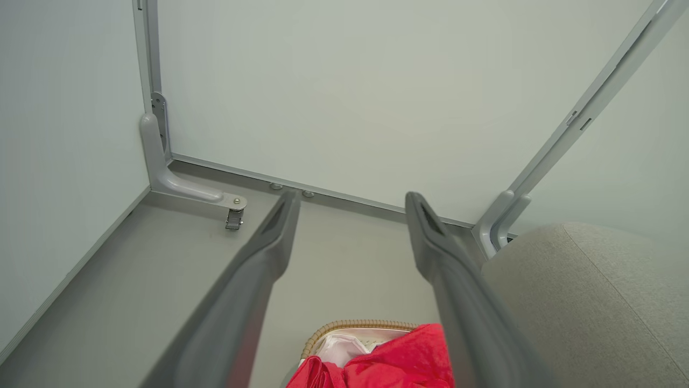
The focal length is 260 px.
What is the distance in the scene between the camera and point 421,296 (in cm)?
68.2

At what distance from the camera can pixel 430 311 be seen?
653 millimetres

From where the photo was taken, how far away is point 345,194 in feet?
2.575

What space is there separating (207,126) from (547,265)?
79.9 centimetres

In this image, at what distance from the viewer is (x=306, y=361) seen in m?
0.334

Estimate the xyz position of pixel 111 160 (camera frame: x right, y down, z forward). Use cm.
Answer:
(-40.3, -4.3, 43.7)

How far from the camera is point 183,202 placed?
0.678 m

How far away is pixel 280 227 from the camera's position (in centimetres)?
8.3

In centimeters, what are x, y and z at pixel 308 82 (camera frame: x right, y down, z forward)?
(-8.1, -23.2, 58.8)

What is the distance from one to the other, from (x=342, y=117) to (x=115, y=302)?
0.592 m

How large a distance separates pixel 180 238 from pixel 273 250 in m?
0.643

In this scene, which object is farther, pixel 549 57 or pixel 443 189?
pixel 443 189

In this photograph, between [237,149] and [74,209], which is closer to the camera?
[74,209]

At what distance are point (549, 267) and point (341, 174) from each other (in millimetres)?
507

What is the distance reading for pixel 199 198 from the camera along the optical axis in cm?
60.6

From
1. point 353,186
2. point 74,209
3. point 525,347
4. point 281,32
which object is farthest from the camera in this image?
point 353,186

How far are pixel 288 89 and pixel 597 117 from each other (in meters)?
0.785

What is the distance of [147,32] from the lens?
0.498 meters

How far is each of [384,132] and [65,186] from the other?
0.602 meters

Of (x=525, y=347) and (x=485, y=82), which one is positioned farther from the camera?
(x=485, y=82)

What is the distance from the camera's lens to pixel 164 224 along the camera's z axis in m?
0.615

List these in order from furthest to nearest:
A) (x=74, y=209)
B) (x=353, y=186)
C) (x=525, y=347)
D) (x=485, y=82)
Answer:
1. (x=353, y=186)
2. (x=485, y=82)
3. (x=74, y=209)
4. (x=525, y=347)

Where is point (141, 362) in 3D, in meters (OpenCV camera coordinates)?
(-0.337, 0.292, 0.414)
